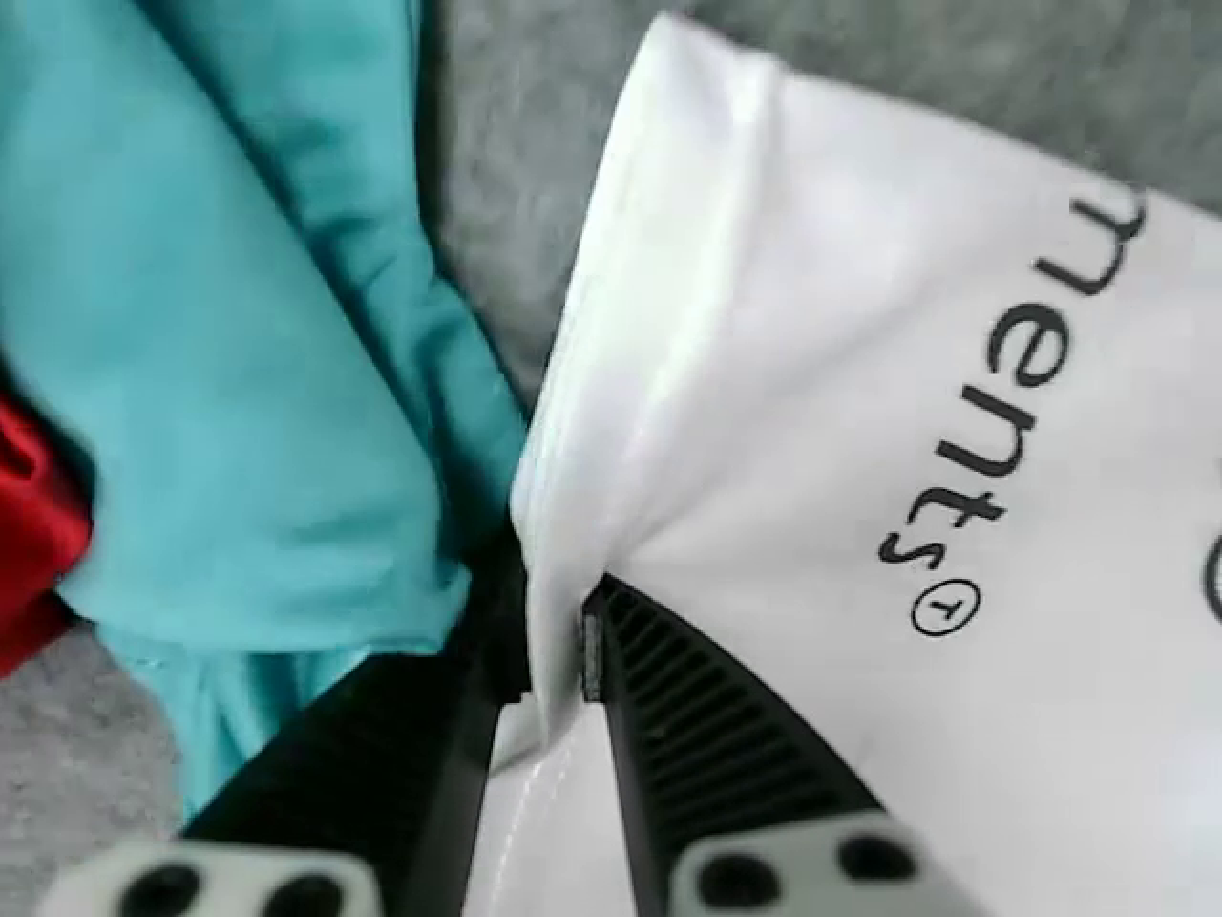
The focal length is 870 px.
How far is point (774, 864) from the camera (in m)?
0.073
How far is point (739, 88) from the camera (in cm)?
11.8
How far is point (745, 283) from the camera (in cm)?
12.3
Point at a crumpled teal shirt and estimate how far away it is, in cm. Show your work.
Location: (231, 344)
Opposite edges: (48, 420), (473, 318)
Size in the image = sqrt((473 - 48)^2 + (420 - 318)^2) = 437 px
Physical size ≈ 5.7 cm
Distance from the camera = focal length * physical size / size in the image = 870 * 5.7 / 437 = 11.3 cm
